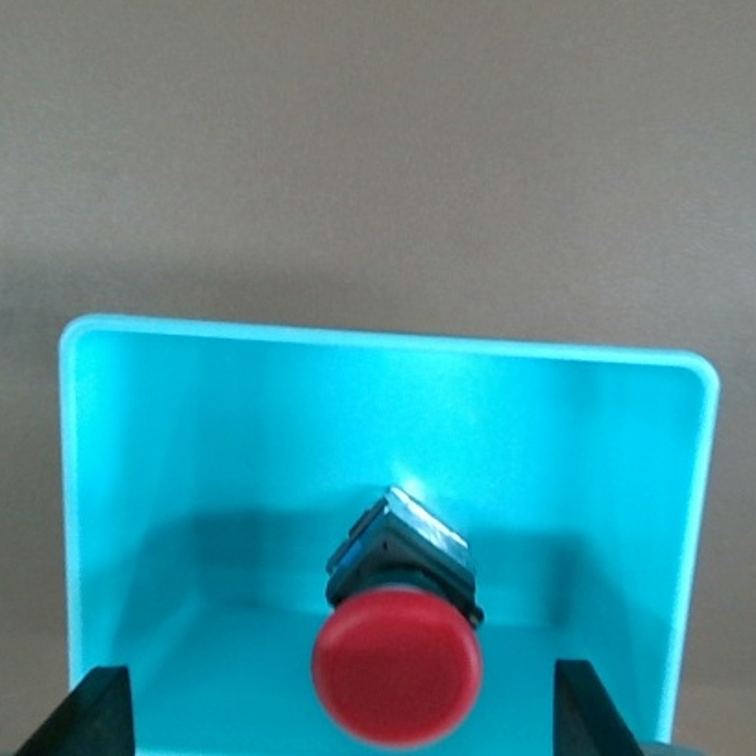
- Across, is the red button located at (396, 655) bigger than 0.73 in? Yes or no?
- yes
